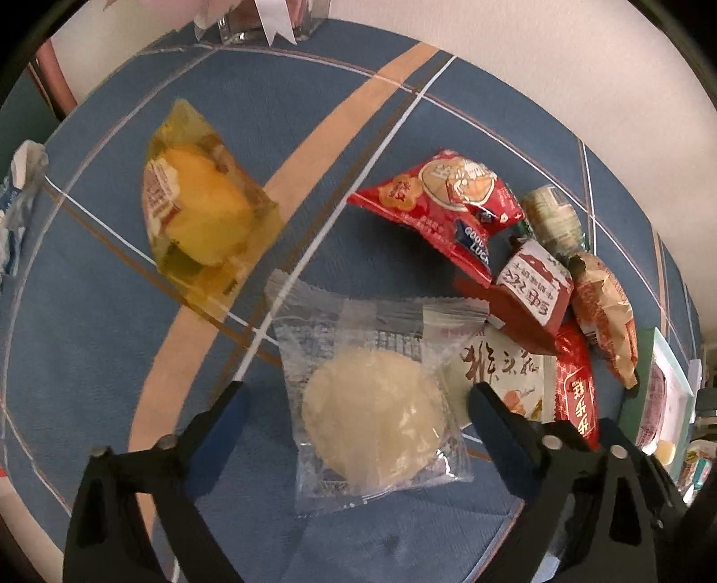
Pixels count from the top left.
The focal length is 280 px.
Input: Is the spot at pixel [348, 412] nearer the camera than the spot at pixel [459, 484] is? Return a boolean.
Output: True
Input: In terms of distance from the camera, does the spot at pixel [524, 337] exceed the spot at pixel [371, 445]? Return a boolean.
Output: True
Input: How far back from the lens is the spot at pixel [283, 458]? Answer in centimetres.
Output: 11.2 cm.
Input: The spot at pixel [265, 335] is how far from the camera? Answer in centimetres.
Output: 12.3 cm.
Input: How far from the spot at pixel [371, 445] is the spot at pixel [348, 412]? Answer in centimetres.
Output: 1.4 cm.
